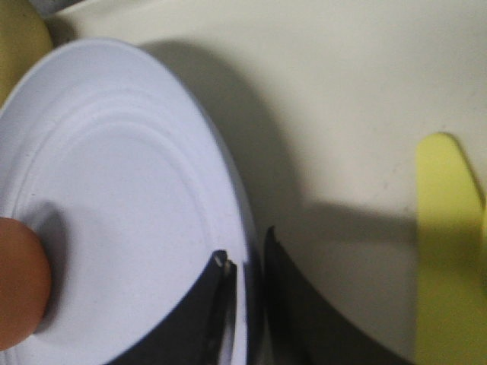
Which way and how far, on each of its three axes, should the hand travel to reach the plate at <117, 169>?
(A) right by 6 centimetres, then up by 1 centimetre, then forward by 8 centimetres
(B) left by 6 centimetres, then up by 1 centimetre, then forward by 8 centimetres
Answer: (B) left by 6 centimetres, then up by 1 centimetre, then forward by 8 centimetres
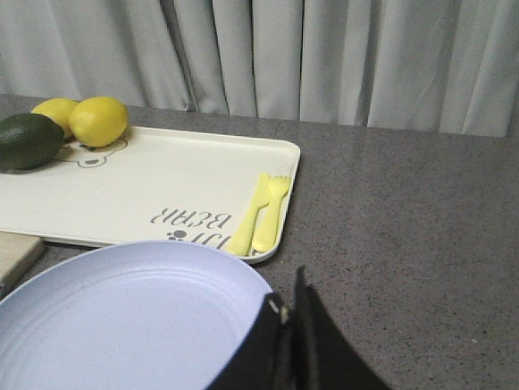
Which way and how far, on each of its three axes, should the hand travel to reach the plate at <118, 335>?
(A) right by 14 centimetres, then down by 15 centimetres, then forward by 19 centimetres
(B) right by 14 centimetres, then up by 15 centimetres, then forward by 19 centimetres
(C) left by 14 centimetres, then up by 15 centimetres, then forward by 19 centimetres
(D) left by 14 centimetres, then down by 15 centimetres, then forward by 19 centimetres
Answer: (D) left by 14 centimetres, then down by 15 centimetres, then forward by 19 centimetres
